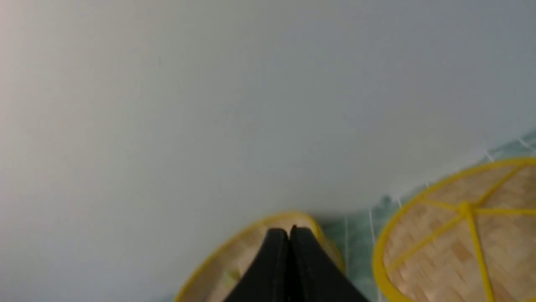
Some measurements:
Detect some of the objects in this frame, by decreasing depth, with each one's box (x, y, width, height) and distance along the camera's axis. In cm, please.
- yellow woven basket: [175, 212, 169, 90], 65.9 cm
- yellow woven basket: [373, 158, 163, 144], 40.3 cm

